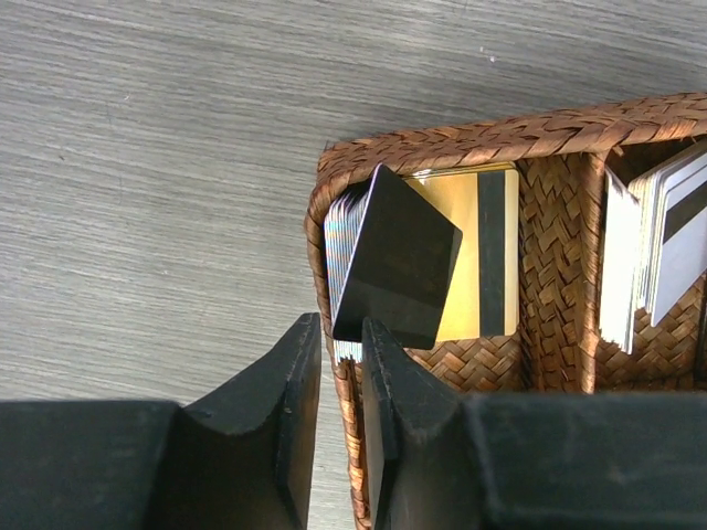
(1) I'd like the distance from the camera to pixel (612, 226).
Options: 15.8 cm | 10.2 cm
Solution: 15.8 cm
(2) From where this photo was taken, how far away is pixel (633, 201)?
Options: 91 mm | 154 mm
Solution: 154 mm
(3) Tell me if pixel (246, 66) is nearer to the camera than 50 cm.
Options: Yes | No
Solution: Yes
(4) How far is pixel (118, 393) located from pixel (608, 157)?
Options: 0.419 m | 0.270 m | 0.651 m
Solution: 0.270 m
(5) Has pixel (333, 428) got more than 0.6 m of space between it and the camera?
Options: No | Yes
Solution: No
